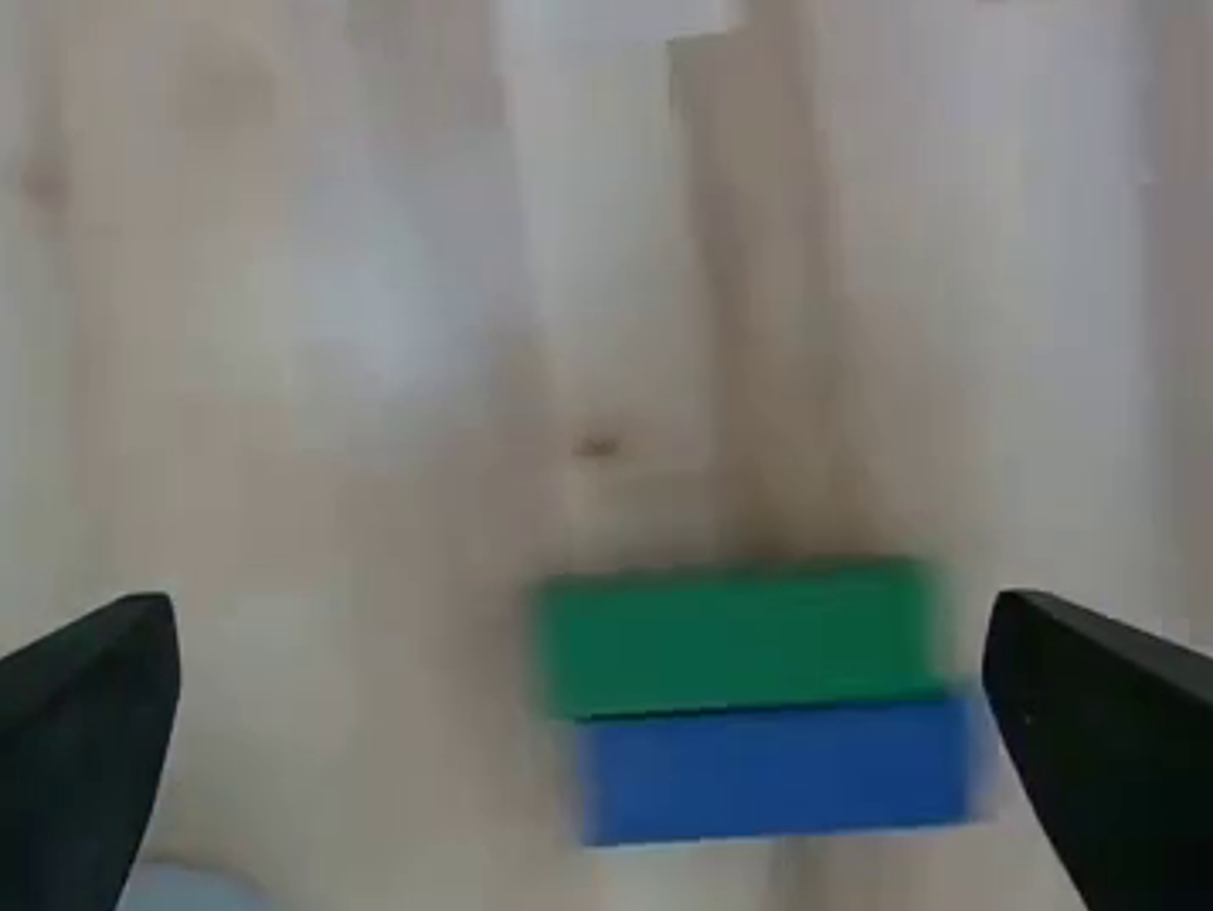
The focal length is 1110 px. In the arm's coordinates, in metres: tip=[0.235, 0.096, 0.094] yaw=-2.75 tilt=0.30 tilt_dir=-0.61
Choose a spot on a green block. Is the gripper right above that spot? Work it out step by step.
Green block: at (749, 637)
Going straight down, the gripper lands at: (649, 500)
Gap right in the picture ≈ 0.019 m
Gap up in the picture ≈ -0.023 m
Picture right, in the arm's axes = (cos(yaw), sin(yaw)) = (cos(-2.75), sin(-2.75)) = (-0.924, -0.382)
Picture up, in the arm's axes = (-sin(yaw), cos(yaw)) = (0.382, -0.924)
Move = gap right × picture right + gap up × picture up = 0.019 × (-0.924, -0.382) + (-0.023) × (0.382, -0.924) = (-0.026, 0.014) m
Goal = tip + move = (0.235, 0.096) + (-0.026, 0.014) = (0.209, 0.110) m
Distance to move = √((-0.026)² + 0.014²) = 0.030 m
Lined up (within 0.02 m)? 0.030 ≥ 0.02, so no
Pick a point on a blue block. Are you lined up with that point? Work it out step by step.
Blue block: at (823, 769)
Going straight down, the gripper lands at: (649, 500)
Gap right in the picture ≈ 0.033 m
Gap up in the picture ≈ -0.046 m
Picture right, in the arm's axes = (cos(yaw), sin(yaw)) = (cos(-2.75), sin(-2.75)) = (-0.924, -0.382)
Picture up, in the arm's axes = (-sin(yaw), cos(yaw)) = (0.382, -0.924)
Move = gap right × picture right + gap up × picture up = 0.033 × (-0.924, -0.382) + (-0.046) × (0.382, -0.924) = (-0.048, 0.030) m
Goal = tip + move = (0.235, 0.096) + (-0.048, 0.030) = (0.187, 0.126) m
Distance to move = √((-0.048)² + 0.030²) = 0.057 m
Lined up (within 0.02 m)? 0.057 ≥ 0.02, so no
